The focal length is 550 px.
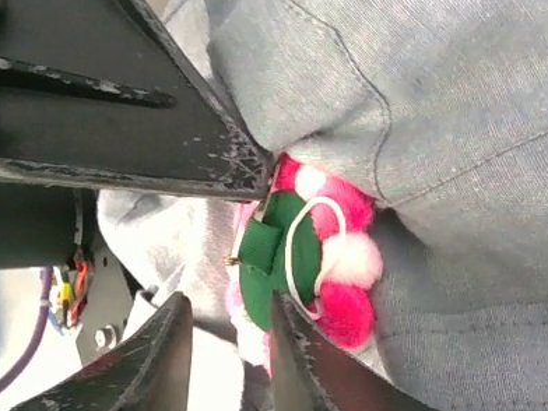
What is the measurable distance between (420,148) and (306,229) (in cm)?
3.7

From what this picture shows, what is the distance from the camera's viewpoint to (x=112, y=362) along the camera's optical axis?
9.2 centimetres

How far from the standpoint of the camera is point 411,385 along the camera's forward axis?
133 mm

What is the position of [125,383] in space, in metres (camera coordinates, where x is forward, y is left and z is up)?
(0.083, 0.023, -0.028)

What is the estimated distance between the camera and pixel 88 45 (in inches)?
5.15

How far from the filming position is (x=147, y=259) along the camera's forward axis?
23.8 cm

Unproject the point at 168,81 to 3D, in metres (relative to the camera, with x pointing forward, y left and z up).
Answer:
(0.141, 0.027, 0.032)

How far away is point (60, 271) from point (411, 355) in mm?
307

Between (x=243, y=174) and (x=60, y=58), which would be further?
(x=243, y=174)

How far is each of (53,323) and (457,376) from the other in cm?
33.3

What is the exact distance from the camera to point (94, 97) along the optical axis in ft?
0.428

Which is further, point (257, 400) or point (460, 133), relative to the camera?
point (257, 400)

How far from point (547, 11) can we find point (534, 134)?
2.5cm

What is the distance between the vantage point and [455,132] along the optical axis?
12.9 centimetres

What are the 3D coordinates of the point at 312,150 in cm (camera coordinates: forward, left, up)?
(14.8, -1.0, 1.5)

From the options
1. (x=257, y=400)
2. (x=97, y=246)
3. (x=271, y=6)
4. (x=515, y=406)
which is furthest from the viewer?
(x=97, y=246)

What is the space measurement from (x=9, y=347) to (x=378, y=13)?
0.488 metres

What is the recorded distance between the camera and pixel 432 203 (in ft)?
0.444

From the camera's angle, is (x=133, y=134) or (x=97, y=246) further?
(x=97, y=246)

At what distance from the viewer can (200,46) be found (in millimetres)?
195

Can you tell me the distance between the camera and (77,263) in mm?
326

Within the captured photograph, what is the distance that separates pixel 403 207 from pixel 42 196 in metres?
0.224

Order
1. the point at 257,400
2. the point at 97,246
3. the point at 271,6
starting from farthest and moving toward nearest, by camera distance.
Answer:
the point at 97,246
the point at 257,400
the point at 271,6
